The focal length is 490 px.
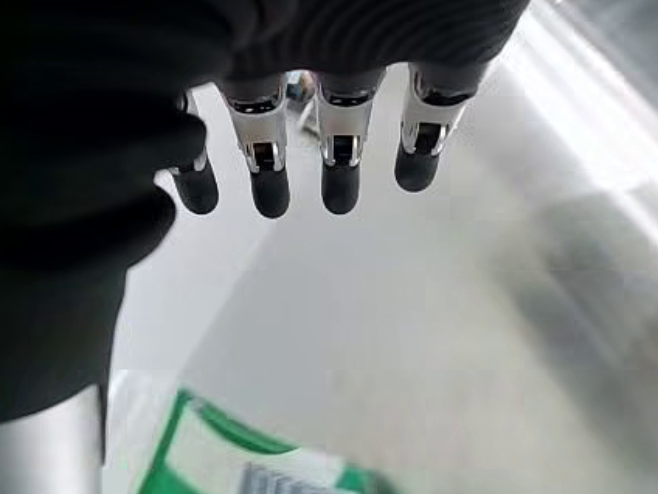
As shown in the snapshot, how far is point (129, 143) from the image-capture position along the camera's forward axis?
47 millimetres

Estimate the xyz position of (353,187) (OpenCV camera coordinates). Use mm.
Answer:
(8, -21, 178)

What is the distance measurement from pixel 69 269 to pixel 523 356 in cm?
21.4

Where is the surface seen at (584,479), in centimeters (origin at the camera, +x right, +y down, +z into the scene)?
(9.6, 8.8, 18.7)

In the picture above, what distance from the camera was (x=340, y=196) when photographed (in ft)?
0.588

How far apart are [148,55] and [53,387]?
3.7cm

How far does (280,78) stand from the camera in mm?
111

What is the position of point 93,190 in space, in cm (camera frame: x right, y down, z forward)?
(-2.3, -0.5, 4.6)

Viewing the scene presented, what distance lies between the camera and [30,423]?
54 millimetres

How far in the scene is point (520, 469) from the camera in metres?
0.194

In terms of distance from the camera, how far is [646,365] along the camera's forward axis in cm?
20.8

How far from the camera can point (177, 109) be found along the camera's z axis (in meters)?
0.054

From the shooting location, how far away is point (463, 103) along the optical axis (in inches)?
5.28

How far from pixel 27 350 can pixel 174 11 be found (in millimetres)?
36

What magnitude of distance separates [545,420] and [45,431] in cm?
19.8

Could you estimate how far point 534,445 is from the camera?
0.198 meters

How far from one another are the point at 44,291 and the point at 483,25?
7.2 centimetres

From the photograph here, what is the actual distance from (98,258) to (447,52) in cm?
6.7
